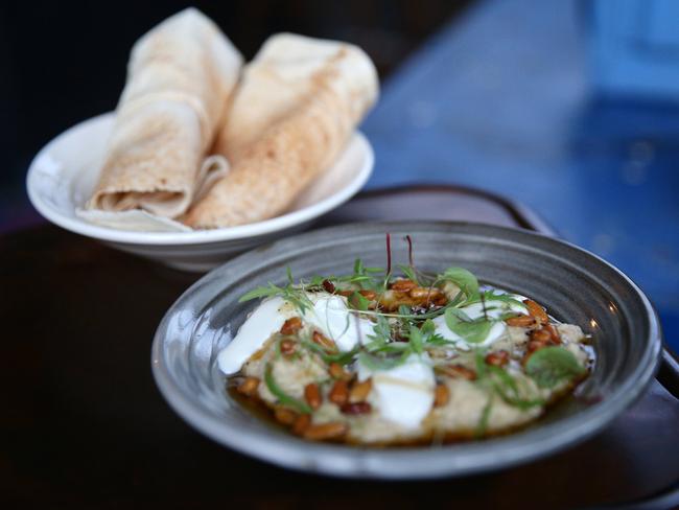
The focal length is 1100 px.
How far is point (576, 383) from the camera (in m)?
0.424
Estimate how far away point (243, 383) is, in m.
0.439
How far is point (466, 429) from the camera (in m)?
0.401
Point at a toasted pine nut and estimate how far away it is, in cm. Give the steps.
Pixel: (326, 431)
Endpoints: (304, 434), (347, 427)
Apparent size = sqrt((347 - 304)**2 + (434 - 427)**2) = 44 px
Real size ~ 1.6 cm
Distance from the camera = focal length * real size / apparent size = 1100 * 1.6 / 44 = 40.0 cm
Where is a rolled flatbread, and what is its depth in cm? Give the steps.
Pixel: (168, 117)
Endpoints: (135, 207), (204, 17)
Apparent size = sqrt((204 - 135)**2 + (207 - 17)**2) = 202 px
Real size ~ 11.7 cm
Distance from the camera = focal length * real size / apparent size = 1100 * 11.7 / 202 = 63.7 cm
